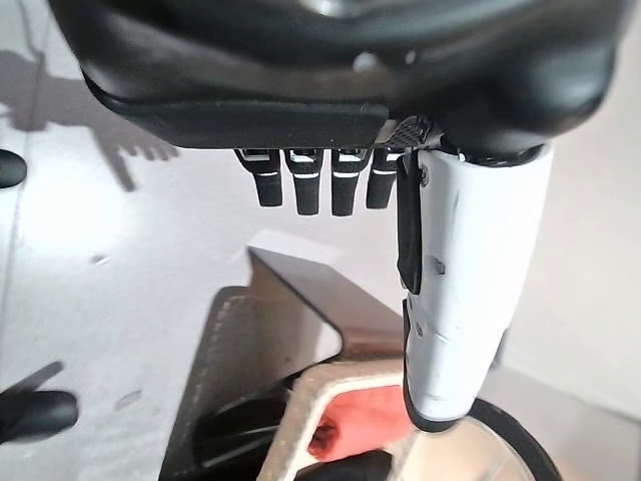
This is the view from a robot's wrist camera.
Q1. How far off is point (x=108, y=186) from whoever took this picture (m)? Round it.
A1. 0.54

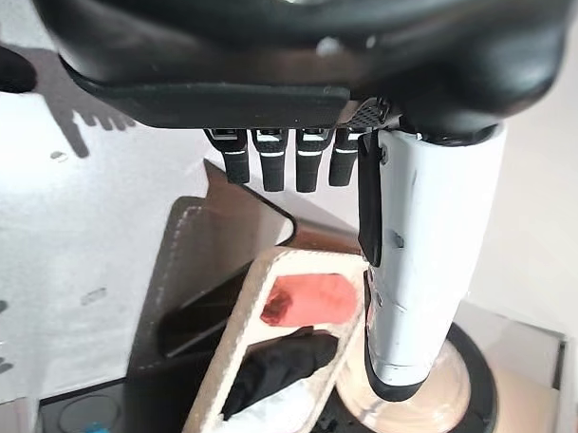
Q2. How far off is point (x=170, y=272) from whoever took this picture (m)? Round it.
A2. 0.75

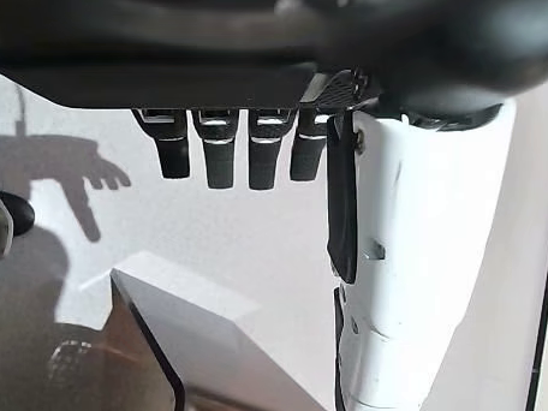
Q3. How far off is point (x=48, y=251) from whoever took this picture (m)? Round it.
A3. 0.58

